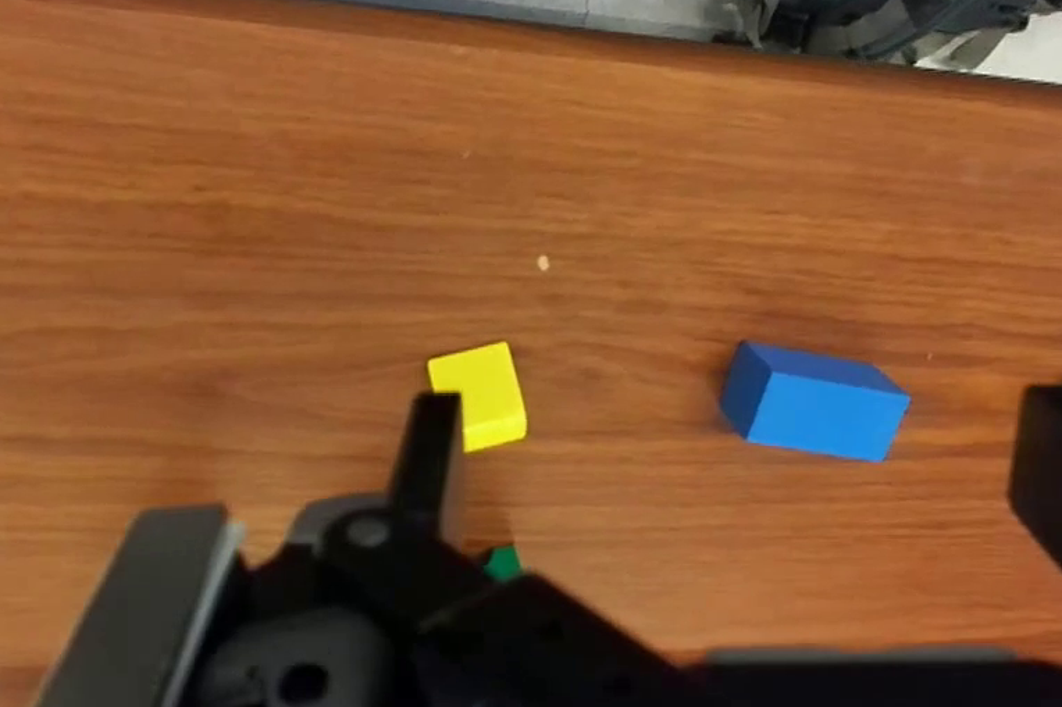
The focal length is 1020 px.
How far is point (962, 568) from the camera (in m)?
0.464
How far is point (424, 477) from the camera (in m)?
0.127
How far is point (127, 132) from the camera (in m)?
0.316
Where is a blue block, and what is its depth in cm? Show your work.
Position in the image: (811, 402)
Edge pixels: (725, 387), (901, 419)
Size in pixels = sqrt((901 - 725)^2 + (419 - 387)^2) = 179 px
Real size: about 6.9 cm
Distance from the camera = focal length * real size / size in pixels = 1020 * 6.9 / 179 = 39.3 cm
